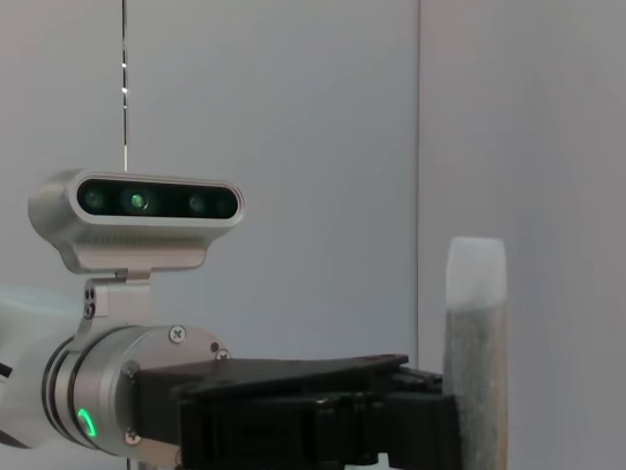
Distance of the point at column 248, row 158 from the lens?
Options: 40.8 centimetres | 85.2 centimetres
85.2 centimetres
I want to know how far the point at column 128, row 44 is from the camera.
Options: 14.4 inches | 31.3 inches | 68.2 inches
31.3 inches
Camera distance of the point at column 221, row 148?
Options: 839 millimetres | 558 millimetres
839 millimetres
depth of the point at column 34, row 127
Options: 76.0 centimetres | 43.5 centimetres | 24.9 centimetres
76.0 centimetres
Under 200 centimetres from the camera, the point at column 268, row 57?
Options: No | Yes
Yes
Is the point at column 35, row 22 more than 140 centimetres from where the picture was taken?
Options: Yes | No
No
